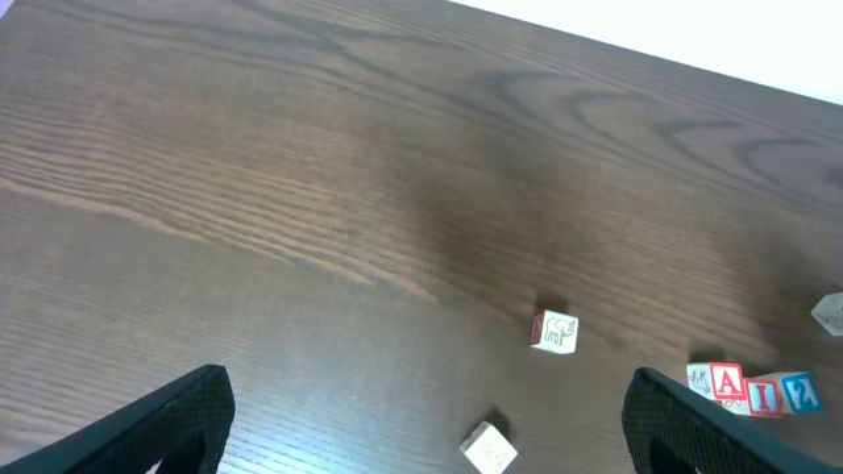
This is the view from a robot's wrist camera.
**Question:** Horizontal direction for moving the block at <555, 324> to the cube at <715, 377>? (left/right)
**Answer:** right

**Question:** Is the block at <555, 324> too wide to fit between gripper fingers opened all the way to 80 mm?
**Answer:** No.

